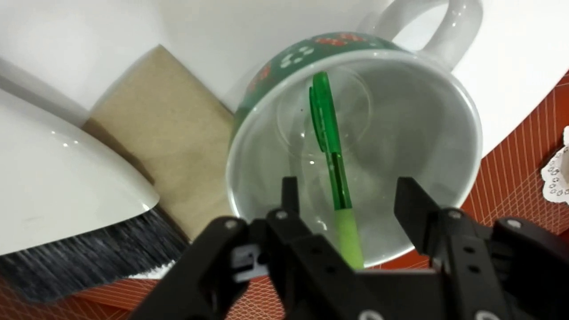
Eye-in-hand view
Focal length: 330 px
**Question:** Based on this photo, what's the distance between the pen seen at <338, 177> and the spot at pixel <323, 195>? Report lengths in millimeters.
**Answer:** 33 mm

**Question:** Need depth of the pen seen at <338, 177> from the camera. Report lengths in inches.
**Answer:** The depth is 7.4 in.

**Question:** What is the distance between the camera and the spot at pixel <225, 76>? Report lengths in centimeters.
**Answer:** The depth is 20.6 cm.

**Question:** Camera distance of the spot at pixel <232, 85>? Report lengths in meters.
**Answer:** About 0.210 m.

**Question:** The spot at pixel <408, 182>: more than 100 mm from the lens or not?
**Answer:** Yes

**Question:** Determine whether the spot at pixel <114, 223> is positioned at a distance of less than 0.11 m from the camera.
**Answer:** No

